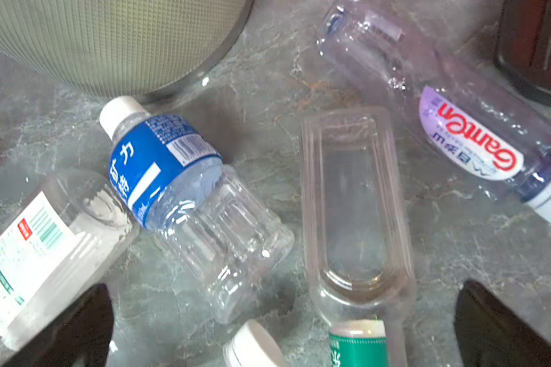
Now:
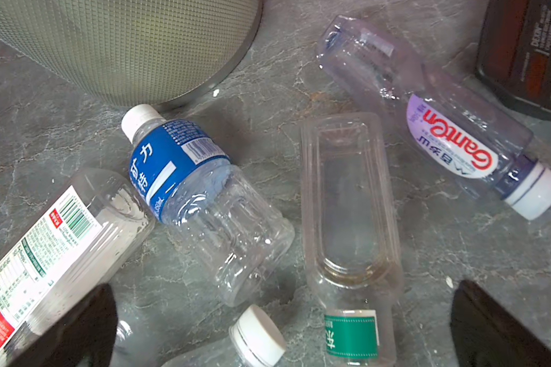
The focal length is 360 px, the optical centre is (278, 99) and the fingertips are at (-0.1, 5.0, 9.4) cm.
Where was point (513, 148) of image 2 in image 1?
[540, 148]
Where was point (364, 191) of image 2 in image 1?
[369, 191]
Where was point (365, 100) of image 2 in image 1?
[371, 90]
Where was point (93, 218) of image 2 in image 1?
[67, 228]
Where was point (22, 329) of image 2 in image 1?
out of view
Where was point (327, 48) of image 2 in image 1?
[329, 33]
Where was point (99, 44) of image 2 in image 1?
[68, 29]
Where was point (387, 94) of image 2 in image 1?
[397, 84]
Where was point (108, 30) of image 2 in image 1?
[77, 13]
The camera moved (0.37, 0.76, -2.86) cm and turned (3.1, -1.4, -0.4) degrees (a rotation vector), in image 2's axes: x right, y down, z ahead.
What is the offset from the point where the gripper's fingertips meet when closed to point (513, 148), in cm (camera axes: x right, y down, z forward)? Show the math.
Same point in image 1: (540, 148)
Lens distortion: small
With the camera's turn undone = (540, 148) rotated by (-3.1, 1.4, 0.4) degrees = (556, 171)
Disparity in x = 556 − 513 = 43 px
Pixels from centre = 556 − 278 = 278 px
Depth = (focal length × move right − pixels from centre × move ahead) ÷ disparity = (360 × 0.37 − 278 × (-2.86)) ÷ 43 = (133.2 − (-795.08)) ÷ 43 = 928.28 ÷ 43 = 21.6 cm
Right of the camera = (x − centre x) × depth ÷ focal length = (513 − 278) × 21.6 ÷ 360 = 14.1 cm
Down from the camera = (y − centre y) × depth ÷ focal length = (148 − 99) × 21.6 ÷ 360 = 2.9 cm
Offset = (right, down, depth) − fingertips = (14.1, 2.9, 21.6) − (-0.1, 5.0, 9.4) = (14.2, -2.1, 12.2) cm
Is that point where the fingertips would close? no
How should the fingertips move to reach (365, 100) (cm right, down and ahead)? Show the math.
Same point in image 1: (371, 90)
Lens distortion: small
With the camera's turn undone = (371, 90) rotated by (-3.1, 1.4, 0.4) degrees = (380, 110)
Disparity in x = 380 − 365 = 15 px
Pixels from centre = 380 − 278 = 102 px
Depth = (focal length × move right − pixels from centre × move ahead) ÷ disparity = (360 × 0.37 − 102 × (-2.86)) ÷ 15 = (133.2 − (-291.72)) ÷ 15 = 424.92 ÷ 15 = 28.3 cm
Right of the camera = (x − centre x) × depth ÷ focal length = (365 − 278) × 28.3 ÷ 360 = 6.8 cm
Down from the camera = (y − centre y) × depth ÷ focal length = (100 − 99) × 28.3 ÷ 360 = 0.1 cm
Offset = (right, down, depth) − fingertips = (6.8, 0.1, 28.3) − (-0.1, 5.0, 9.4) = (6.9, -4.9, 18.9) cm
Is that point where the fingertips would close? no
